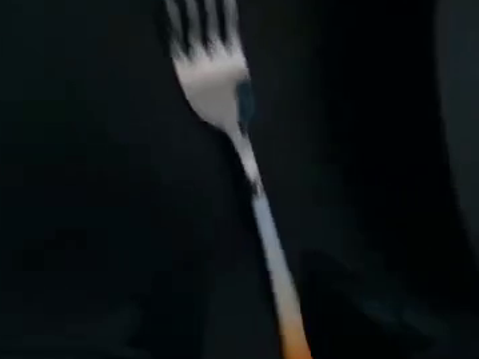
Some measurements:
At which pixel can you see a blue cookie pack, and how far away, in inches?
No blue cookie pack in this image
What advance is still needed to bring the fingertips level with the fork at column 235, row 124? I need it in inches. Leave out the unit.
1.6
